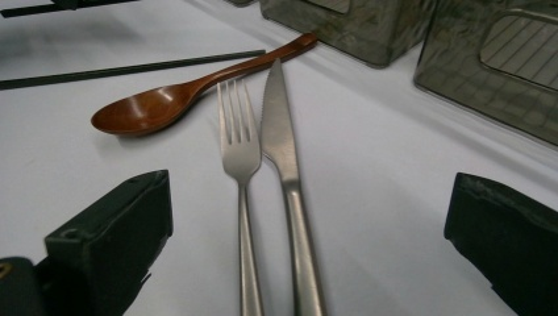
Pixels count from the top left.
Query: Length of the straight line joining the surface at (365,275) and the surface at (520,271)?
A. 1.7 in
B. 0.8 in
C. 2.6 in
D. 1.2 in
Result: C. 2.6 in
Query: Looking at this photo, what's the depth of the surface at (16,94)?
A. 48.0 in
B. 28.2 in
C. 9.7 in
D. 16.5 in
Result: C. 9.7 in
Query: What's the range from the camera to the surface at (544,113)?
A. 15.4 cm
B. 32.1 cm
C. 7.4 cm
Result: A. 15.4 cm
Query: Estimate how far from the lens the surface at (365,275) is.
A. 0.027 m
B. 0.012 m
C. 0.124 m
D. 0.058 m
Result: C. 0.124 m
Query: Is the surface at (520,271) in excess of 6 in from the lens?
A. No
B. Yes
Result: A. No
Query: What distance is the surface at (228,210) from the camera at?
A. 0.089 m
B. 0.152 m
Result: B. 0.152 m
